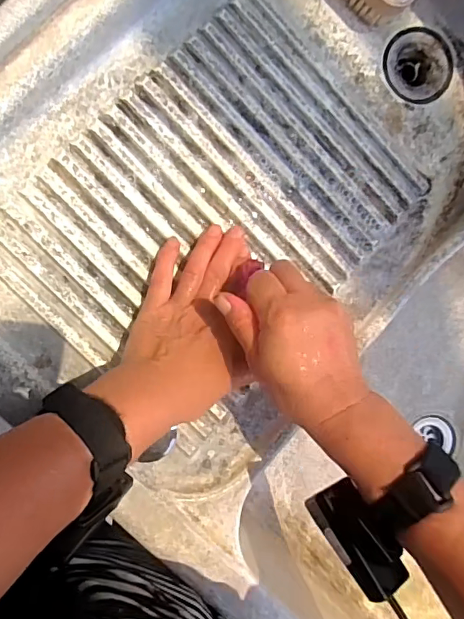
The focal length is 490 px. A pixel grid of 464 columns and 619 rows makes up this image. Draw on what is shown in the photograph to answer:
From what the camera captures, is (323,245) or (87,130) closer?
(87,130)

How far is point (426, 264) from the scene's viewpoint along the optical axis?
0.461m

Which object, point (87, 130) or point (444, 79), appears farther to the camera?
point (444, 79)

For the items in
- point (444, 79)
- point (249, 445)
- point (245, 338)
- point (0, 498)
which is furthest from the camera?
point (444, 79)

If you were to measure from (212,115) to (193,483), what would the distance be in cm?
30.7

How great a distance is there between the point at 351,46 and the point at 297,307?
28.4 centimetres

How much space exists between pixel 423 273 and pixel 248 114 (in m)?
0.214

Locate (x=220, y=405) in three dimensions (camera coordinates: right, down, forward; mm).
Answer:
(-11, 79, 403)

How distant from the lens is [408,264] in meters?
0.464

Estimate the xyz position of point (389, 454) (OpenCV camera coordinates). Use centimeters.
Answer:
(9.3, 8.6, 30.0)

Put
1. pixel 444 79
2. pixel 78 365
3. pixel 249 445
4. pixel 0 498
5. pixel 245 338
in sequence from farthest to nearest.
pixel 444 79 > pixel 249 445 > pixel 78 365 > pixel 245 338 > pixel 0 498

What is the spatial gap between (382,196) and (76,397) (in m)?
0.326

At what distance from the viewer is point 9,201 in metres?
0.358

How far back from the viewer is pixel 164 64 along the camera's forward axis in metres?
0.398

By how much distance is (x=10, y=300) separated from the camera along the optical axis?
358 millimetres

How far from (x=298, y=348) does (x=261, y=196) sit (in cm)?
16.1

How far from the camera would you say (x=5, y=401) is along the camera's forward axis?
34.5cm

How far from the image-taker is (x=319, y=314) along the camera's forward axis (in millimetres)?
324

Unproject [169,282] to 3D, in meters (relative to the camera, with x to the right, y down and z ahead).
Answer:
(-0.049, -0.021, 0.375)

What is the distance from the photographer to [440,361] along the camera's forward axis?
2.086 ft

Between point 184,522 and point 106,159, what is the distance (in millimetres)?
295

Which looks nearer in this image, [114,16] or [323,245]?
[114,16]

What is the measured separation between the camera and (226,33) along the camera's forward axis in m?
0.415
